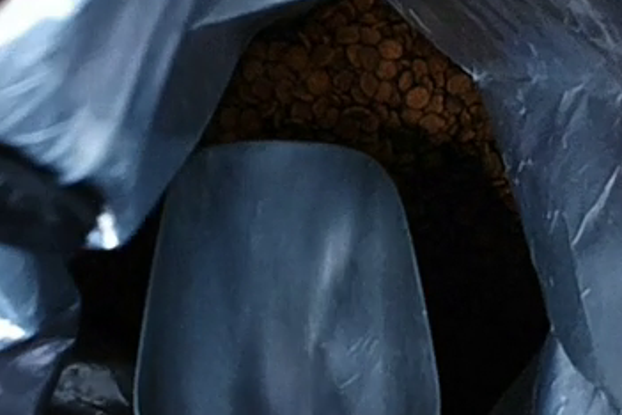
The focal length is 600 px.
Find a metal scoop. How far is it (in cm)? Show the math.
Position in the image: (286, 391)
Endpoints: (137, 411), (438, 411)
Apparent size = 438 - 137 = 301 px
Real size ≈ 5.6 cm
Depth = focal length × real size / apparent size = 600 × 5.6 / 301 = 11.2 cm
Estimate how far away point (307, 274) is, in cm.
13.7
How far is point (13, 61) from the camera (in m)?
0.033
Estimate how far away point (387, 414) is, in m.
0.111
